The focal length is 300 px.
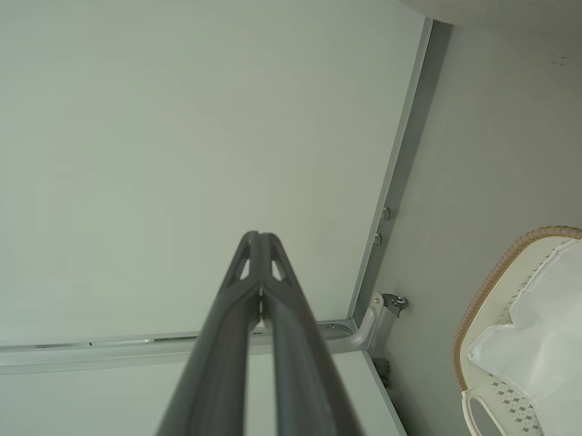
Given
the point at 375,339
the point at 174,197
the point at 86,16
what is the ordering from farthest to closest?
the point at 375,339, the point at 174,197, the point at 86,16

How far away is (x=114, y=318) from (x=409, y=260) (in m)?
0.870

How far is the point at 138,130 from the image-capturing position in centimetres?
61.1

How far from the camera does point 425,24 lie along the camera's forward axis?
24.84 inches

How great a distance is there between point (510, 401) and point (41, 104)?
0.947 m

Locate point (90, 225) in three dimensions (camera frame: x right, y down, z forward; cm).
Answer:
(-49.3, 2.0, 68.9)

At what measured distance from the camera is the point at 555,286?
413 mm

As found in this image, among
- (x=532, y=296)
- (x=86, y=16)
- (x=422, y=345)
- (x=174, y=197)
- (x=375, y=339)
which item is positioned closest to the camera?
(x=532, y=296)

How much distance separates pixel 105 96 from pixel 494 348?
0.801 meters

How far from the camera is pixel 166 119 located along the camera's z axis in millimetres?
617

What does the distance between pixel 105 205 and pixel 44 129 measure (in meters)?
0.205

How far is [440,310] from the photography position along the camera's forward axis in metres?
0.742

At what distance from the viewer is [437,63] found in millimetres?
721

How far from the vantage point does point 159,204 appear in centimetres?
70.6

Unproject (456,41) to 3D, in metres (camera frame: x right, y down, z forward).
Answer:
(0.341, -0.367, 0.662)

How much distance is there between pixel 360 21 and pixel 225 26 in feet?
0.869

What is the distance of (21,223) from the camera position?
644 mm

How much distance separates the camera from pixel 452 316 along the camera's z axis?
70.6 centimetres

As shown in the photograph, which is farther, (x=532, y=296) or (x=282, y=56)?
(x=282, y=56)

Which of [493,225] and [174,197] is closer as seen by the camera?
[493,225]

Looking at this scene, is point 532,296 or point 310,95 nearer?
point 532,296

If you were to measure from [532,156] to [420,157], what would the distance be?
0.923ft

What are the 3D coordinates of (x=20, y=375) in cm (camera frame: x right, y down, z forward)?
(-73.9, 43.7, 72.2)
